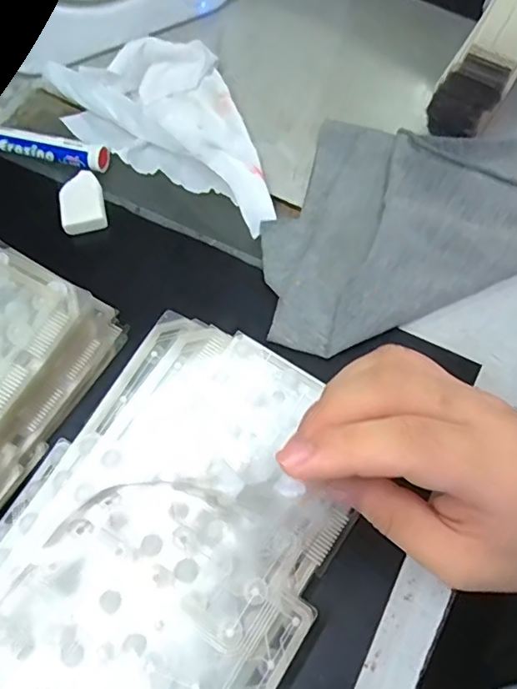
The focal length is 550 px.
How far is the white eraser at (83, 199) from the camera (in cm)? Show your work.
Edges: (81, 169), (81, 234)
True span ≈ 4.0 cm
Span in the image = 234 − 169 = 65 px
Distance = focal length × true span / span in the image = 550 × 4.0 / 65 = 33.8 cm
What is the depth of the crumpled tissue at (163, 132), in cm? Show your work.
Edges: (44, 75), (273, 206)
True span ≈ 17.4 cm
Span in the image = √((273 − 44)² + (206 − 75)²) = 264 px
Distance = focal length × true span / span in the image = 550 × 17.4 / 264 = 36.2 cm
